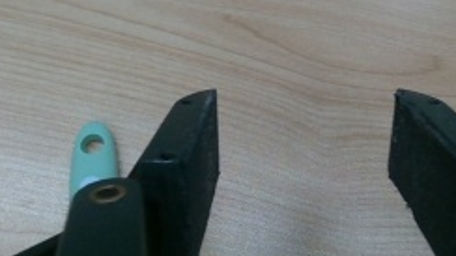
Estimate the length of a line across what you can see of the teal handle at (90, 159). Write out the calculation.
Actual size ≈ 1.5 cm
Edge pixels: (71, 159), (116, 159)
Size in the image = 116 - 71 = 45 px
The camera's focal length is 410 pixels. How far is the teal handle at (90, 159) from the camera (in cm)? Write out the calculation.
Distance from the camera = focal length * actual size / size in the image = 410 * 1.5 / 45 = 13.7 cm
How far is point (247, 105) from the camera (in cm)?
16.2
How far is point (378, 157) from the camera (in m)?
0.160
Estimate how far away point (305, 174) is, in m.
0.152
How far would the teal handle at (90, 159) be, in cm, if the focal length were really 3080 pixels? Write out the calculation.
Distance from the camera = focal length * actual size / size in the image = 3080 * 1.5 / 45 = 102.7 cm
